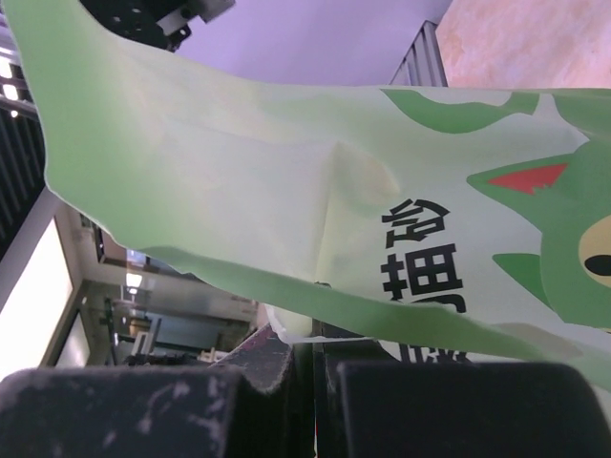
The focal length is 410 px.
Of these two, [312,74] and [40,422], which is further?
[312,74]

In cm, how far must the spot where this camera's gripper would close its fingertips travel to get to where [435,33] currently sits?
60.2

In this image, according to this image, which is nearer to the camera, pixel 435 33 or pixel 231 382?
pixel 231 382

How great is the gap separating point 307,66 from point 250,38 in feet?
0.357

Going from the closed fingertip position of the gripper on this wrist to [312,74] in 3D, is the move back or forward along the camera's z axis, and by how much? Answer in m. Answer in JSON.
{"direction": "forward", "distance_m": 0.609}

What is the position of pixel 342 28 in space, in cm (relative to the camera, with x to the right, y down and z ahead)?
(6.2, -33.5, 68.4)

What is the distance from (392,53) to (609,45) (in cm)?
45.6

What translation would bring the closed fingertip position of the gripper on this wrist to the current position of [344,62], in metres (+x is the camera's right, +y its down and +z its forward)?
(0.066, -0.318, 0.584)

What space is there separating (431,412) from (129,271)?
14.331ft

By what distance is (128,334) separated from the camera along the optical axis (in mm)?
4092

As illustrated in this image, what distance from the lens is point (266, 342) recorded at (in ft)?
0.295

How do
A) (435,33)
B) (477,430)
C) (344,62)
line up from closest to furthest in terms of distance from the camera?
(477,430), (435,33), (344,62)

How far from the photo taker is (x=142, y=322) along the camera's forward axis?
4109 mm

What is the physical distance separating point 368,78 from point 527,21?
378 millimetres

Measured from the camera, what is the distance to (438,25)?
654 millimetres

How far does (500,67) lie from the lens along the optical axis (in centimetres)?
43.0

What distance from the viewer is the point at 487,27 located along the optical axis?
474mm

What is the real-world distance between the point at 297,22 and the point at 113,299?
12.982 ft

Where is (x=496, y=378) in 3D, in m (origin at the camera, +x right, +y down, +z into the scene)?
(0.016, 0.012, 0.033)

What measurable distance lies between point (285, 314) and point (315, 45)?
2.273 feet

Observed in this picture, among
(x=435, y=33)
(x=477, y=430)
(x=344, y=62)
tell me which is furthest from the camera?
(x=344, y=62)

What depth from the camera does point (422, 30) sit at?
666mm

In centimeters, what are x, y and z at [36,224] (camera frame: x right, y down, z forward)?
(-221.1, -3.5, 348.4)

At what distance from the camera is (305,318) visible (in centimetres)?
10.5

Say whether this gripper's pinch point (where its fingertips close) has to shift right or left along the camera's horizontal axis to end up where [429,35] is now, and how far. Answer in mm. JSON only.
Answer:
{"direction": "right", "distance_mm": 191}

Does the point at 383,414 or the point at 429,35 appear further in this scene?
the point at 429,35

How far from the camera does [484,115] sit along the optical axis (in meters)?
0.172
